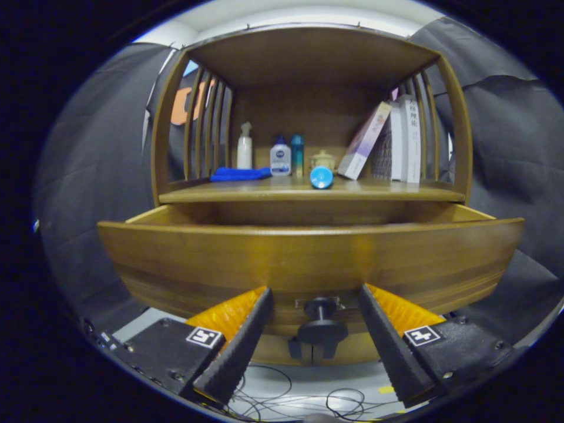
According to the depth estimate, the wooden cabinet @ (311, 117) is 53.3cm from the camera.
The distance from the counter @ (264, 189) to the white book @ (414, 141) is 37.7cm.
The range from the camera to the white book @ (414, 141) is 34.2cm.
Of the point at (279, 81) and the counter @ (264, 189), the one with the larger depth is the point at (279, 81).
